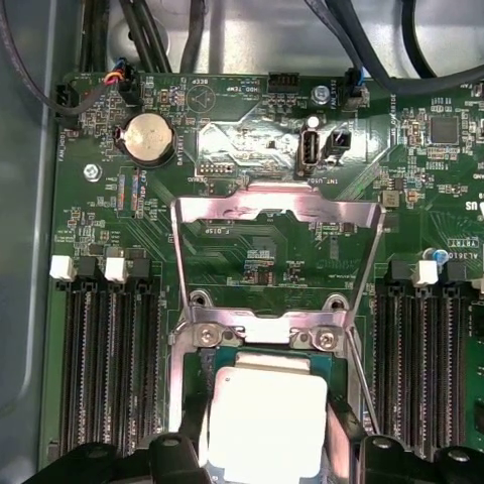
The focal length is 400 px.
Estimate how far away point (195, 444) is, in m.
0.11
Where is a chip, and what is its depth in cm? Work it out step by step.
Pixel: (445, 128)
Endpoints: (430, 130), (458, 130)
Span in pixels = 458 - 430 = 28 px
True span ~ 1.2 cm
Distance = focal length * true span / span in pixels = 400 * 1.2 / 28 = 17.1 cm
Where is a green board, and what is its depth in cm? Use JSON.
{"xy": [274, 264], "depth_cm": 16.3}
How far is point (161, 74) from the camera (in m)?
0.17
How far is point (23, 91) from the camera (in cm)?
14.6
